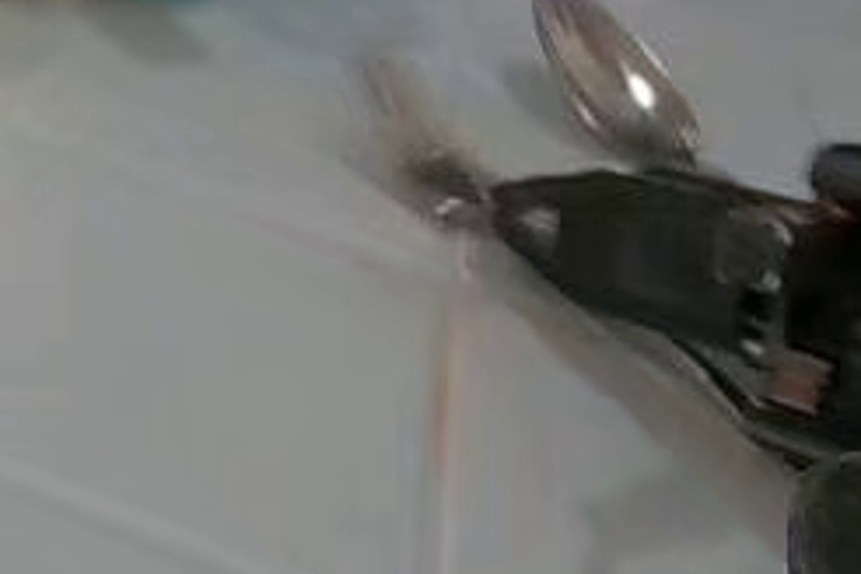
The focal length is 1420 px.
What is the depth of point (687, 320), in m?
0.281
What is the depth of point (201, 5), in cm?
40.4
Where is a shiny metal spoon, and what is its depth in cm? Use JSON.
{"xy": [624, 96], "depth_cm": 37.7}
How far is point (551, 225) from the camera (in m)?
0.306
